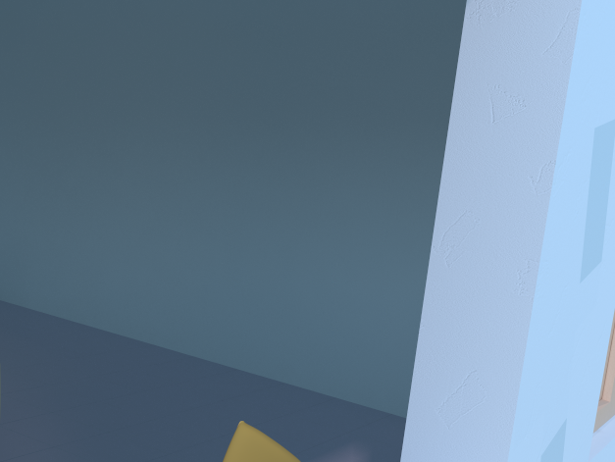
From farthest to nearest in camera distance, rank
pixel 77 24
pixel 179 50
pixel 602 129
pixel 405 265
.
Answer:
pixel 77 24 → pixel 179 50 → pixel 405 265 → pixel 602 129

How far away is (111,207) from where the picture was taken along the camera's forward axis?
21.2 ft

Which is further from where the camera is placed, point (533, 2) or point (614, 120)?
point (614, 120)

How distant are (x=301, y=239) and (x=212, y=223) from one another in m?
0.73

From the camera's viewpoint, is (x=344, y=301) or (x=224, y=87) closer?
(x=344, y=301)

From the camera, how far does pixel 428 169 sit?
5.21m

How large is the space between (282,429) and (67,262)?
2.90m

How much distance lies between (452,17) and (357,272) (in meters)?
1.60

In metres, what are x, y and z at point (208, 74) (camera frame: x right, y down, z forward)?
(-0.69, -1.09, 6.09)

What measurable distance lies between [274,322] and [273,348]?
174 mm

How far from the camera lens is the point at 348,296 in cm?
535

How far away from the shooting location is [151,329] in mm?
6237

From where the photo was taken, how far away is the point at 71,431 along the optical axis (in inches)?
161

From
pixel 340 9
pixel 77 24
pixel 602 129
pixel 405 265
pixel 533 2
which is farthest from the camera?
pixel 77 24

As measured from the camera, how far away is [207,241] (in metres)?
5.96

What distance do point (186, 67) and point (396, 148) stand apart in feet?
5.79

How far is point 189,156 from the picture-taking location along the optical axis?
6070mm

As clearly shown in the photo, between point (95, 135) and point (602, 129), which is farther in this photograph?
point (95, 135)

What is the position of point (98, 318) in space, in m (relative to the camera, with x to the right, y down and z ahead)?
(-1.60, 0.67, 6.54)

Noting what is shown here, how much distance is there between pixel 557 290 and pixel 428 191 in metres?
3.54

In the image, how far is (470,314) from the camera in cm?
160

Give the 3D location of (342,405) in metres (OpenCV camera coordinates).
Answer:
(0.21, 1.05, 5.23)

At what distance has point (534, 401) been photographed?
1.66 meters
